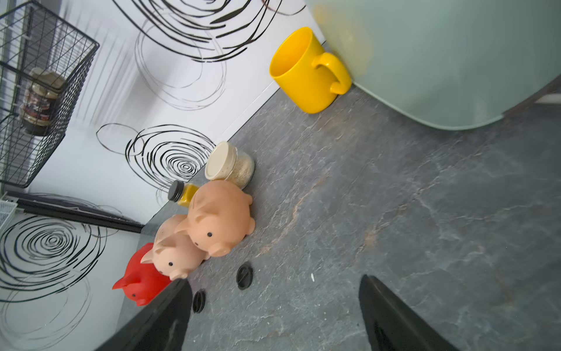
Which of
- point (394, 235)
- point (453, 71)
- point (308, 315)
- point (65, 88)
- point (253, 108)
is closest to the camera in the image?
point (453, 71)

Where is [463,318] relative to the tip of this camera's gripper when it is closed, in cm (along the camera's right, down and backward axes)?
(14.7, 5.4, -5.7)

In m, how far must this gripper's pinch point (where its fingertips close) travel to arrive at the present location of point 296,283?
0.187

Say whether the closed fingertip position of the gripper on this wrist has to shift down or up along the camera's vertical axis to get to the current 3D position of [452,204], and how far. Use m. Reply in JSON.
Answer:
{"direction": "up", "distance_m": 0.025}

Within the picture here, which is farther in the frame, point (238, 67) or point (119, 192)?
point (119, 192)

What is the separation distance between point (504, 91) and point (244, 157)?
349 mm

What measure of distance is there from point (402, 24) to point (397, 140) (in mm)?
133

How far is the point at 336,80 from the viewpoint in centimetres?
29.9

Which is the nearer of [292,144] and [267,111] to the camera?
[292,144]

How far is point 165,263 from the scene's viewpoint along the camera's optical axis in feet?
1.188

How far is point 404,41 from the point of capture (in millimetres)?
142

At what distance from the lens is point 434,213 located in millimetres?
187

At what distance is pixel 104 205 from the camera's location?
784mm

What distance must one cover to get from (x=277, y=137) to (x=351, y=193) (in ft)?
0.663

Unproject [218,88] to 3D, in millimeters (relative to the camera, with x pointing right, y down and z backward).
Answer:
(-140, -203, -495)

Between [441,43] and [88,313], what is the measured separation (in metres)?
1.039

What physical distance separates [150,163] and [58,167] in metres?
0.271

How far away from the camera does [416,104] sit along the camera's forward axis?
193 mm

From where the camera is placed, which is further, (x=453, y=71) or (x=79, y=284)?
(x=79, y=284)

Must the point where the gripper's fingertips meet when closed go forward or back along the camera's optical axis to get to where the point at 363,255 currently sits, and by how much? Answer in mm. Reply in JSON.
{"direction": "forward", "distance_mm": 121}

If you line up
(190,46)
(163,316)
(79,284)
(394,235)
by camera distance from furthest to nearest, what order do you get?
(79,284)
(190,46)
(394,235)
(163,316)

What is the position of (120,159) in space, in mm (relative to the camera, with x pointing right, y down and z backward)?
(-490, -46, -623)

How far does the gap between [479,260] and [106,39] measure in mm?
638

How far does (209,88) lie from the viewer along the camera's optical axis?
1.620ft

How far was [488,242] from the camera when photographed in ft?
0.517

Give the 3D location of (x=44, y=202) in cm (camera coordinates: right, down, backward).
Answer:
(-81.7, 9.1, -69.6)

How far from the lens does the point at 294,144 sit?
359 mm
